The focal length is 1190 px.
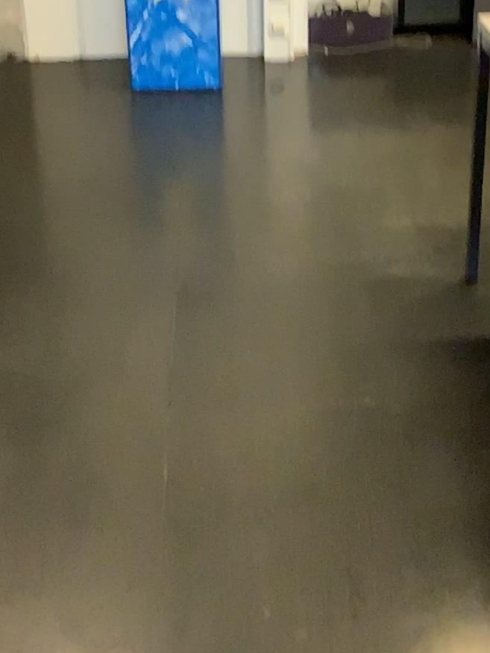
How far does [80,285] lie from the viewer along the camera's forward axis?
3.28 meters

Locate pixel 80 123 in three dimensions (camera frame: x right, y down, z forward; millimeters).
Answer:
(-613, -758, 4426)

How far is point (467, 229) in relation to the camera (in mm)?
3129

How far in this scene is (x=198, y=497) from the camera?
246 cm

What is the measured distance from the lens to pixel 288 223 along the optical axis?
3602mm

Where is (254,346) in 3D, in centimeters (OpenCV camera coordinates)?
(2, 5, 296)

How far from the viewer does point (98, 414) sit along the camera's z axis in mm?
2732

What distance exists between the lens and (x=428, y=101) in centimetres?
454

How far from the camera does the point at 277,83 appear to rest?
4.77 m

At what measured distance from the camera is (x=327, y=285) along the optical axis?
127 inches

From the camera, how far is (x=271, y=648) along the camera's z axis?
82.7 inches

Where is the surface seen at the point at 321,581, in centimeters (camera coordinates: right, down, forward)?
(14, 46, 223)
